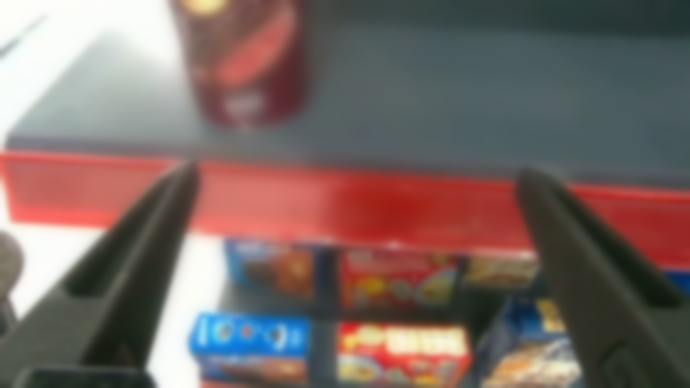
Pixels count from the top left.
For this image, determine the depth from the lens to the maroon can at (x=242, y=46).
Approximately 19.1 cm.
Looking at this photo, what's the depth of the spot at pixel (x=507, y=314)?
45.4 cm, roughly.
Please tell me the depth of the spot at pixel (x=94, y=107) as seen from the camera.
Around 23.8 cm.
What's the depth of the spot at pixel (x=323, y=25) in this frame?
29.9 cm from the camera.
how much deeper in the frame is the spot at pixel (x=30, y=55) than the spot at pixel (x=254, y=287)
Just about 131.4 cm.
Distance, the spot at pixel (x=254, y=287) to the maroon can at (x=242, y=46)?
They're about 48.8 cm apart.
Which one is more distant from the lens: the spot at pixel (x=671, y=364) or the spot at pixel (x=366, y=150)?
It would be the spot at pixel (x=366, y=150).
